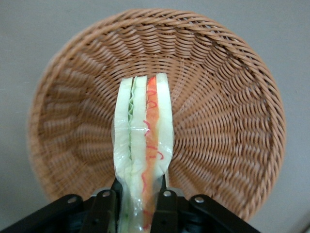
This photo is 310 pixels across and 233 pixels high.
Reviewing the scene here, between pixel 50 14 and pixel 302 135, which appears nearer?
pixel 50 14

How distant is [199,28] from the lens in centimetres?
18.7

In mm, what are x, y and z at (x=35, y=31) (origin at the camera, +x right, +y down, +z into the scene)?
(-157, -114, 244)

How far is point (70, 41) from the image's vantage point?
0.192 metres

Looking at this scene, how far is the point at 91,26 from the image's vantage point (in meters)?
0.190

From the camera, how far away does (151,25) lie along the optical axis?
0.194m

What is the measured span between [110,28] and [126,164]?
13.7 centimetres

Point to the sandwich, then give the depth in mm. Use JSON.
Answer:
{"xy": [142, 145], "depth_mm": 147}

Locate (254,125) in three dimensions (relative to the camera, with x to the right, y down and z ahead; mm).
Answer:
(119, 8, 226)

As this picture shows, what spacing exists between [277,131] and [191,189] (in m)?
0.135

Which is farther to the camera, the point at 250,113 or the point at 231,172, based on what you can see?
the point at 231,172

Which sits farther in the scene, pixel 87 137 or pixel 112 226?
pixel 87 137

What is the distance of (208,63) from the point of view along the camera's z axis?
22.8 cm

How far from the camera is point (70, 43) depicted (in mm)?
193

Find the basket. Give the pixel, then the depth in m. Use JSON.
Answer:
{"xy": [232, 122], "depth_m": 0.249}

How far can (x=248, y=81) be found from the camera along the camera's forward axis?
0.679ft

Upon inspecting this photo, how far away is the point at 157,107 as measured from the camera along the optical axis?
158 mm

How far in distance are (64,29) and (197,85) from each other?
18.6 centimetres

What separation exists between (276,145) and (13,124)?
34.2cm
